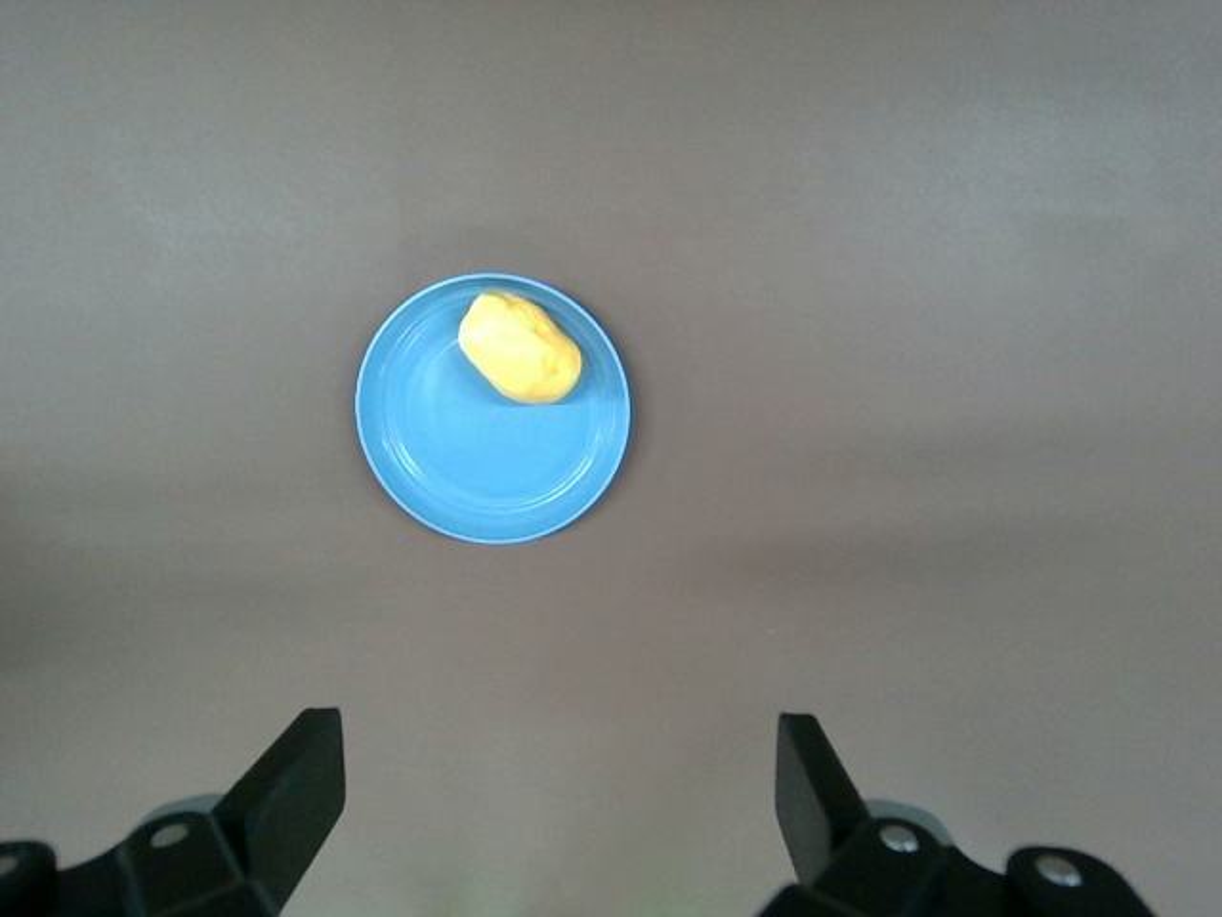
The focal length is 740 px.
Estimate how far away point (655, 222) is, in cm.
53.5
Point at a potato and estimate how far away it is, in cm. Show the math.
Pixel: (520, 348)
Edge pixels: (472, 302), (564, 394)
Apparent span = sqrt((564 - 472)^2 + (394 - 302)^2) = 130 px
Physical span: about 8.8 cm
Distance from the camera = focal length * physical span / apparent span = 740 * 8.8 / 130 = 50.1 cm
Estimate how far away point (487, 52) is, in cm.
50.8
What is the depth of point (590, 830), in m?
0.644
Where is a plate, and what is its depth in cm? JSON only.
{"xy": [487, 459], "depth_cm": 56.3}
